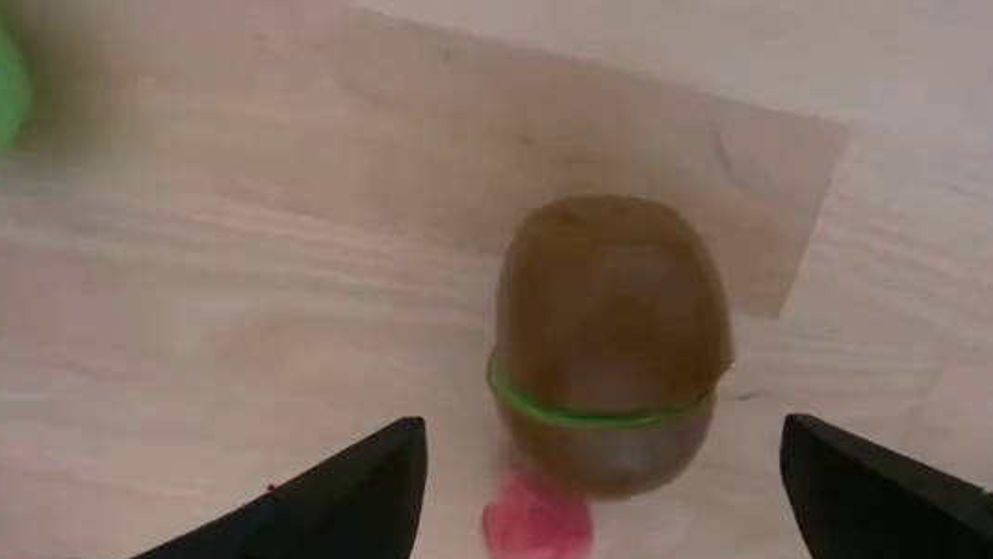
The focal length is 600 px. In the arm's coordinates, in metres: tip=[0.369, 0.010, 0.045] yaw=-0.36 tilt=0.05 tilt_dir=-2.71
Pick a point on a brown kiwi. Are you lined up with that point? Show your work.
Brown kiwi: at (606, 344)
Spot straight below the gripper: (602, 424)
Gap right in the picture ≈ -0.001 m
Gap up in the picture ≈ 0.016 m
Picture right, in the arm's axes = (cos(yaw), sin(yaw)) = (cos(-0.36), sin(-0.36)) = (0.936, -0.352)
Picture up, in the arm's axes = (-sin(yaw), cos(yaw)) = (0.352, 0.936)
Move = gap right × picture right + gap up × picture up = -0.001 × (0.936, -0.352) + 0.016 × (0.352, 0.936) = (0.005, 0.015) m
Target = tip + move = (0.369, 0.010) + (0.005, 0.015) = (0.374, 0.025) m
Length of the move = √(0.005² + 0.015²) = 0.016 m
Lined up (within 0.02 m)? 0.016 < 0.02, so yes
